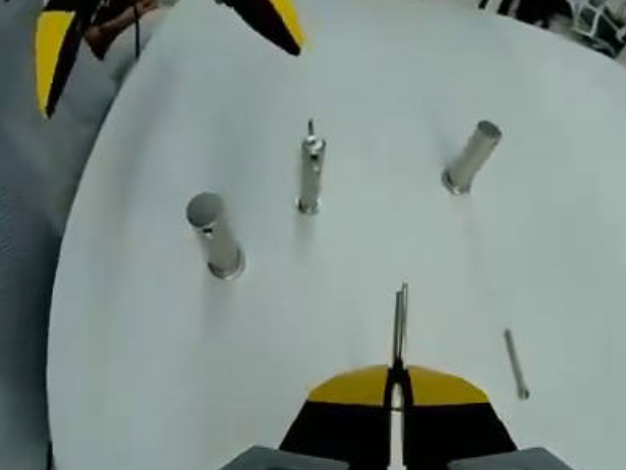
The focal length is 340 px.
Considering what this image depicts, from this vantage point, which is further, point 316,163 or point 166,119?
point 166,119

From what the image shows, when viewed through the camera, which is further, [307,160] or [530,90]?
[530,90]

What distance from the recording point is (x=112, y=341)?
0.614 feet

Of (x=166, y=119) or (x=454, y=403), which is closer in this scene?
(x=454, y=403)

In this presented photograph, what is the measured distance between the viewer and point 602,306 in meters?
0.209

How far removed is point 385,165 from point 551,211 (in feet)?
0.532

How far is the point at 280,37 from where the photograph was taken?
0.544 ft

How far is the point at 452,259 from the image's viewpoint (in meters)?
0.226

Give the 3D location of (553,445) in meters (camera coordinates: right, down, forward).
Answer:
(0.158, 0.156, 0.160)

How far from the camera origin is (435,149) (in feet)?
0.898

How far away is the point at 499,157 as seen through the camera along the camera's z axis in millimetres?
276

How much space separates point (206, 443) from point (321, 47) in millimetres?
375

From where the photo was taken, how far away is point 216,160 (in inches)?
10.02

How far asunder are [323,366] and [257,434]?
58 mm

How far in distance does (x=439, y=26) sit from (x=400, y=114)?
8.97 inches

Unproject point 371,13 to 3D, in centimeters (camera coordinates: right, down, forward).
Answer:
(6.6, -30.0, 38.4)

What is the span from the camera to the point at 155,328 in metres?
0.194

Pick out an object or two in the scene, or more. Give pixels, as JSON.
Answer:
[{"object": "cotter pin", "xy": [400, 323]}]
